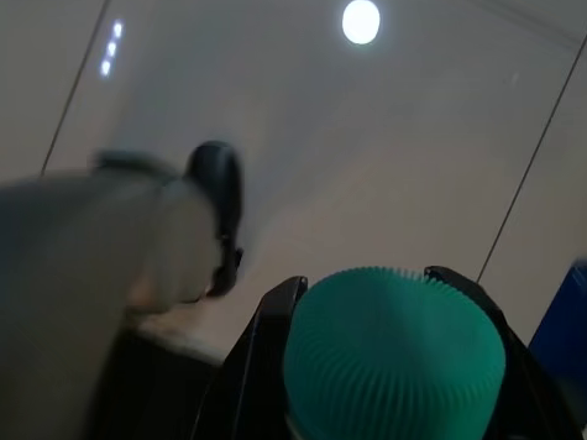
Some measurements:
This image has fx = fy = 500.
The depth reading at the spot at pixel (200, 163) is 59.4 centimetres.
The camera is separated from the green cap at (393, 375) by 6.2 centimetres.
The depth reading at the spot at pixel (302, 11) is 59.1 centimetres.
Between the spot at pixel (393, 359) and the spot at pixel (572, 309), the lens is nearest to the spot at pixel (393, 359).
